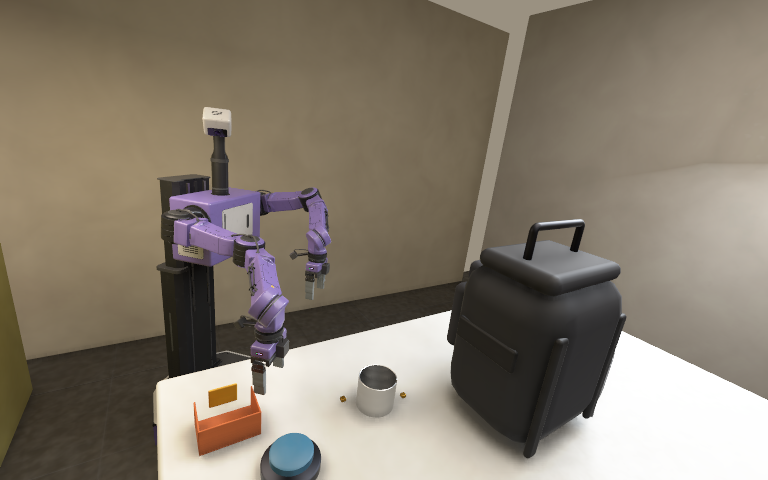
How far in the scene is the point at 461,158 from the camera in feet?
10.712

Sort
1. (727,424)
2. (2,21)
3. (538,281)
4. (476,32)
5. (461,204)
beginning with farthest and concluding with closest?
(461,204) → (476,32) → (2,21) → (727,424) → (538,281)

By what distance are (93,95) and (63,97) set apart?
4.76 inches

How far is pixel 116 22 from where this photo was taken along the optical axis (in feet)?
5.686

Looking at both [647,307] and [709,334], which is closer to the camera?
[709,334]

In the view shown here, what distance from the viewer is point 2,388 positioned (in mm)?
1447

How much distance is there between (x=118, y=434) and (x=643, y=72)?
3296 mm

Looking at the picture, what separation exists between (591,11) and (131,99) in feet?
9.098

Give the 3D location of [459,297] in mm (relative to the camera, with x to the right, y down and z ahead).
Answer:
(211, 161, 965)

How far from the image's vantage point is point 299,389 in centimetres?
96.4

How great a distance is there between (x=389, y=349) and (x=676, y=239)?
1.778 meters

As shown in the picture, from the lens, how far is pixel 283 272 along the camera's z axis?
263.7 centimetres

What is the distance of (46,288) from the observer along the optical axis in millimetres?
1903

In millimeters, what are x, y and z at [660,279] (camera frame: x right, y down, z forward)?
(1577, 225, 1968)

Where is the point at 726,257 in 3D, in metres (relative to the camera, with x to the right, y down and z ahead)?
(1.720, 0.088, 1.732)

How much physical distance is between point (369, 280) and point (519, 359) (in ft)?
7.848

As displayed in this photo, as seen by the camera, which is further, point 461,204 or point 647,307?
point 461,204

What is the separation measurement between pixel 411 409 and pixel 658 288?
1834mm

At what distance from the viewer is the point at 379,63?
2.542m

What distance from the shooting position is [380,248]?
3071mm

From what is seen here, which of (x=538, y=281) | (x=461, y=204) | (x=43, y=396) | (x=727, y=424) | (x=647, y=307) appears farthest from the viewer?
(x=461, y=204)

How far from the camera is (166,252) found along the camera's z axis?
1.389m

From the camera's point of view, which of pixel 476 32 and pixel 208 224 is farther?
pixel 476 32
